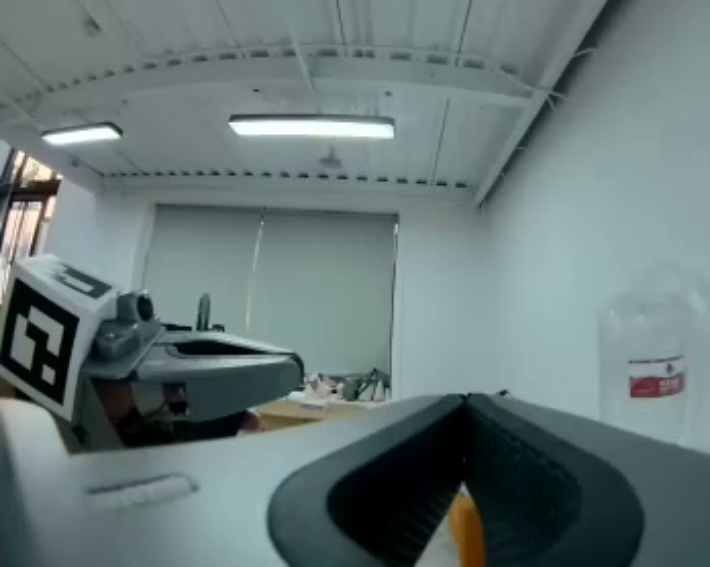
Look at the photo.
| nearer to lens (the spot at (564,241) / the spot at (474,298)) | The spot at (564,241) |
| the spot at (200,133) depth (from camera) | 2.90 metres |
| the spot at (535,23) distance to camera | 1.08 metres |
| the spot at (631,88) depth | 0.76 metres |
